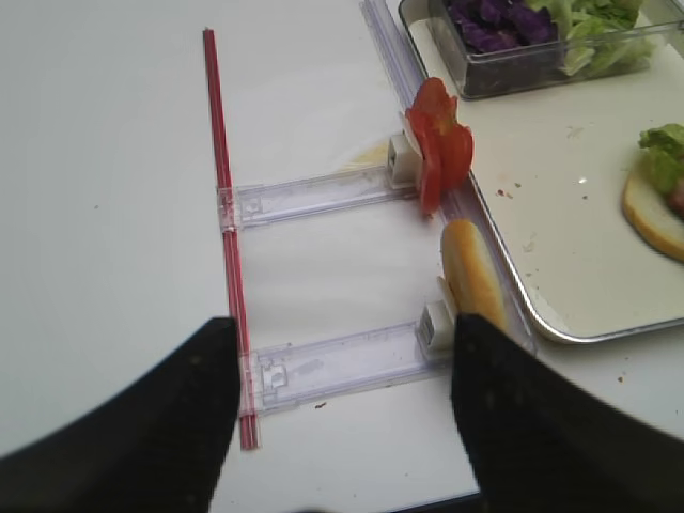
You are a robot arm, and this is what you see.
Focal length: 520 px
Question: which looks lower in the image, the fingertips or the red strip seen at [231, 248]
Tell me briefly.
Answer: In the image, the fingertips appear lower than the red strip seen at [231, 248].

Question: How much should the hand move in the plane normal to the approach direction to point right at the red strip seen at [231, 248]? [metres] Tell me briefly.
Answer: Go 0.081 m left and 0.082 m down.

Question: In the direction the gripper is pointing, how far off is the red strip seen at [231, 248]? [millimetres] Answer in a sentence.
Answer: Ignoring sideways offset, the red strip seen at [231, 248] is ahead of the fingertips along the gripper's pointing direction by 254 mm.

